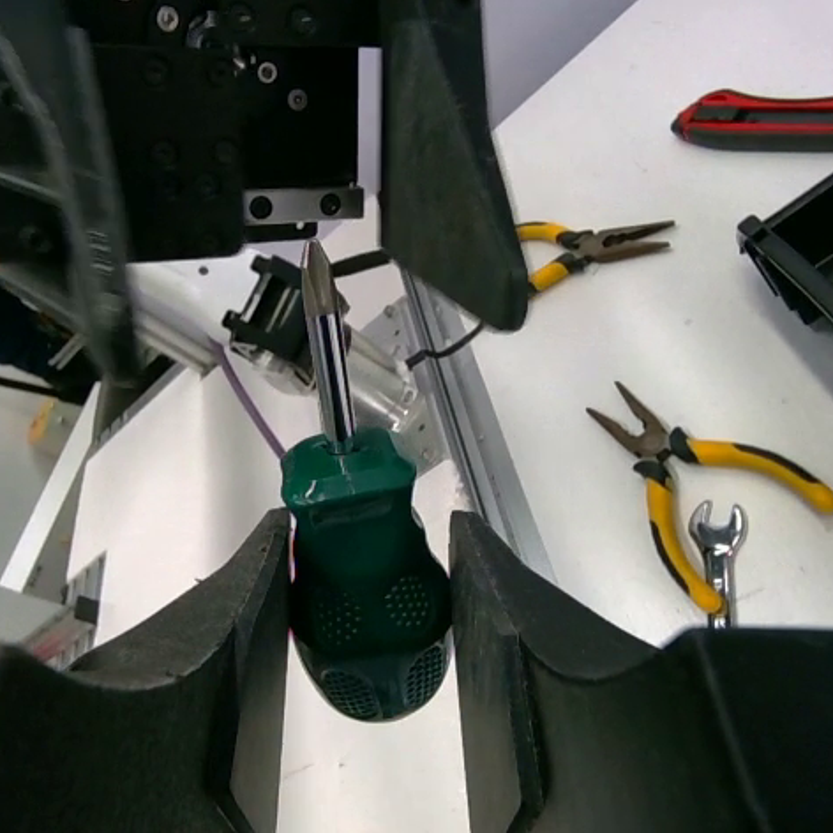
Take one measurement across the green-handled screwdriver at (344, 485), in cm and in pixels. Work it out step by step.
Real span ≈ 2.4 cm
Edge pixels: (281, 490), (414, 481)
Span in the image = √((414 − 281)² + (490 − 481)²) = 133 px
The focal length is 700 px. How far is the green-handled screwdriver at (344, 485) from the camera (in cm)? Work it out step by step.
Distance = focal length × real span ÷ span in the image = 700 × 2.4 ÷ 133 = 12.6 cm
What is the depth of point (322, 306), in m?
0.123
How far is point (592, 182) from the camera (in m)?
0.557
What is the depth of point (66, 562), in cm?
112.5
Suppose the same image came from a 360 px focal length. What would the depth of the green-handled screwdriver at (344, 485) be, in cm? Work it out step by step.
Distance = focal length × real span ÷ span in the image = 360 × 2.4 ÷ 133 = 6.5 cm
